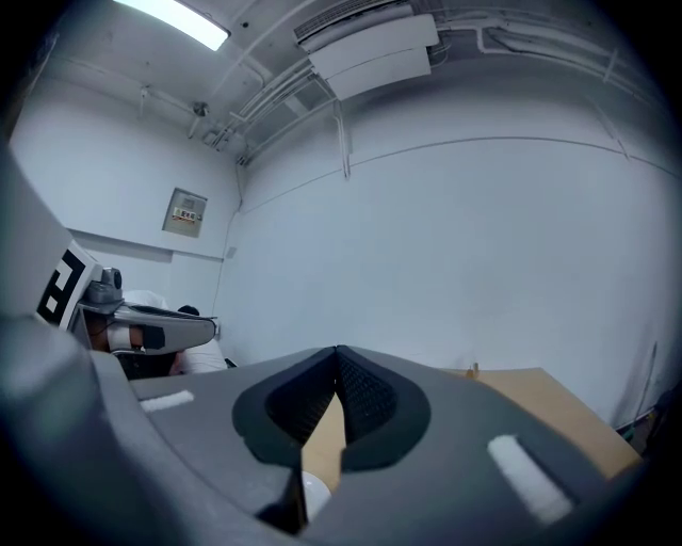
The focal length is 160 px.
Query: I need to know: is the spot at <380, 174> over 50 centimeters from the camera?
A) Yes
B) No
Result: A) Yes
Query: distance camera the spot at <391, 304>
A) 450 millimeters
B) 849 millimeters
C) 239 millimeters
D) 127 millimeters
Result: B) 849 millimeters
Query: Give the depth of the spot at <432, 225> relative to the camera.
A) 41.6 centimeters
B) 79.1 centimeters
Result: B) 79.1 centimeters
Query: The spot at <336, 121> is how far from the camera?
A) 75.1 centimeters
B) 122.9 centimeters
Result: B) 122.9 centimeters
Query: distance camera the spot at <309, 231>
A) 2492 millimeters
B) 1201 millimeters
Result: B) 1201 millimeters
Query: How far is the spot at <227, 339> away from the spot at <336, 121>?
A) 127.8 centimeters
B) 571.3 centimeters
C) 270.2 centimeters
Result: C) 270.2 centimeters
